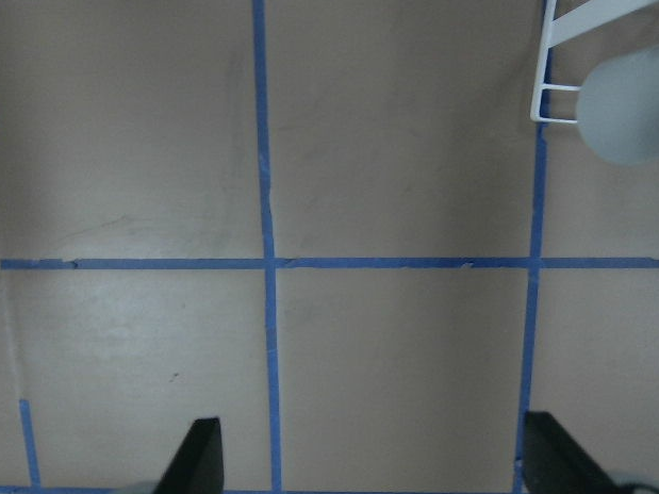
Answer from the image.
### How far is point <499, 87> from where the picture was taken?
Around 41.1 centimeters.

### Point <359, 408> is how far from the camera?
About 47.2 centimeters.

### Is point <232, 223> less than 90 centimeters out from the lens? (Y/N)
Y

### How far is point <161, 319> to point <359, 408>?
It comes to 20.4 centimeters.

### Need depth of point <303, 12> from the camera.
40.5 centimeters or so.

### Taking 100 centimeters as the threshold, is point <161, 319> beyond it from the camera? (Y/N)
N

